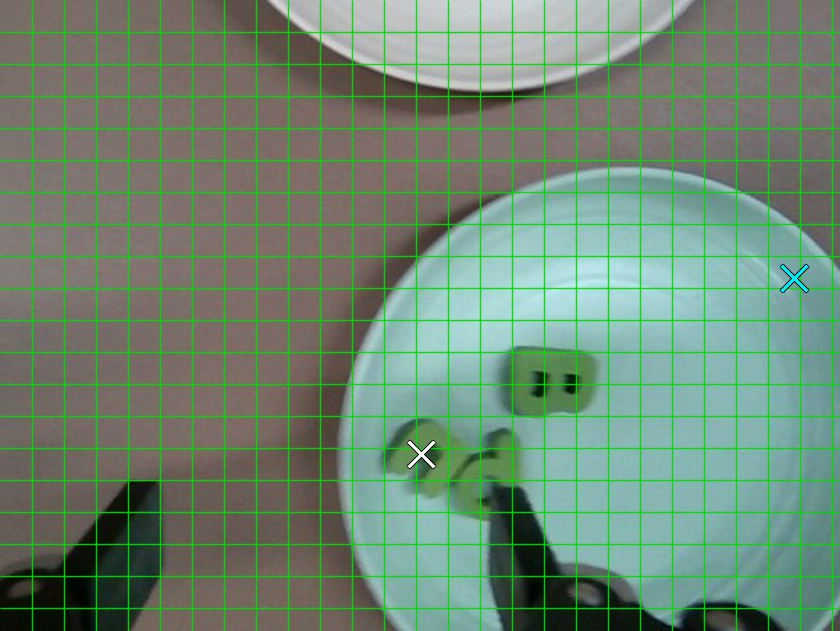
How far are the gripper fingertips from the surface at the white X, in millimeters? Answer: 91 mm
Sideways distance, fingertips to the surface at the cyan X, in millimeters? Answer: Right: 163 mm
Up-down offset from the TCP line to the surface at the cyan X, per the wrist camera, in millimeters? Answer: Up: 51 mm
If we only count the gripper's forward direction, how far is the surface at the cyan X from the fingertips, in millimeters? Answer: 88 mm
